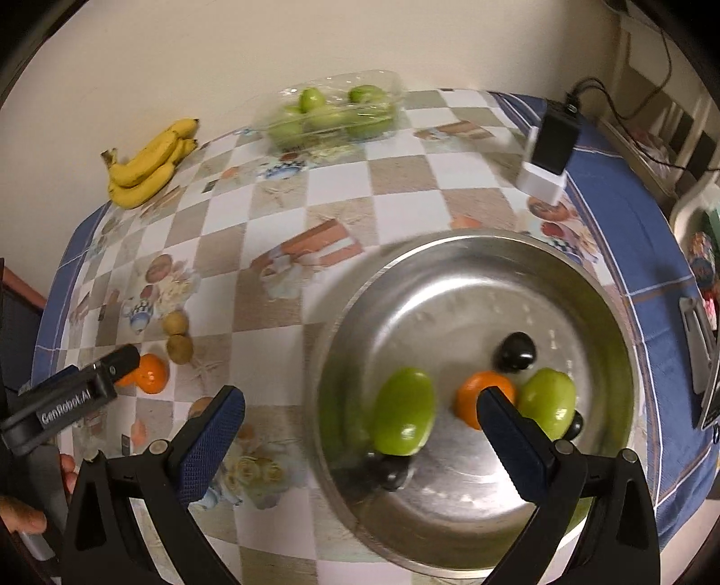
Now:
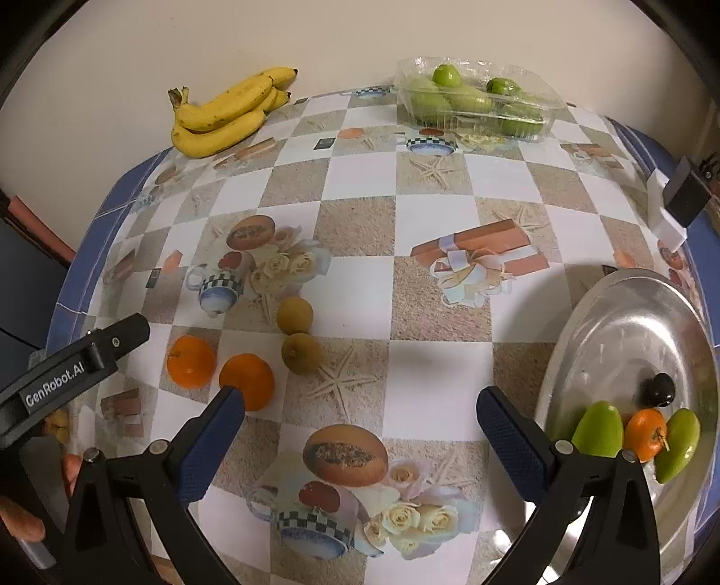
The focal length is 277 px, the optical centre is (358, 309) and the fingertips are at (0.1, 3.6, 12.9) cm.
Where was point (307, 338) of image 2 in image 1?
[179, 338]
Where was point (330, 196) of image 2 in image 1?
[206, 232]
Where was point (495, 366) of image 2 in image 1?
[305, 343]
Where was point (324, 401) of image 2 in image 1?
[195, 382]
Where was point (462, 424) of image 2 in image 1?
[281, 391]
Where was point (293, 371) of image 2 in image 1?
[176, 362]
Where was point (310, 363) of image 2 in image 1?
[181, 355]
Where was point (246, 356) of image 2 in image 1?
[147, 355]
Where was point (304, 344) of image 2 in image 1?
[175, 342]
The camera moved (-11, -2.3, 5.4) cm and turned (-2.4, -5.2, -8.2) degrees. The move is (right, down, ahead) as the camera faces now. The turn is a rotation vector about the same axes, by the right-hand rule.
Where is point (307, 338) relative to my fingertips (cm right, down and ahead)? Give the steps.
In image 1: (179, 338)
Lens distortion: too large to triangulate
Depth ~ 16.5 cm
Right of the camera = (x - centre x) * depth / focal length = (307 - 358) * 16.5 / 277 = -3.0 cm
Down from the camera = (y - centre y) * depth / focal length = (338 - 309) * 16.5 / 277 = 1.7 cm
Offset = (right, down, depth) - fingertips = (-3.0, 1.7, 16.5) - (0.1, 3.6, 12.9) = (-3.1, -1.9, 3.6) cm
Between the fingers? no
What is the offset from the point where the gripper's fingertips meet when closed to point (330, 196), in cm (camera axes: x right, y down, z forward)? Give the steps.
In image 1: (206, 232)
Lens distortion: too large to triangulate
Depth ~ 23.2 cm
Right of the camera ~ -2.5 cm
Down from the camera ~ -10.1 cm
Offset = (right, down, depth) - fingertips = (-2.5, -10.1, 23.2) - (0.1, 3.6, 12.9) = (-2.6, -13.7, 10.3) cm
Between the fingers? no
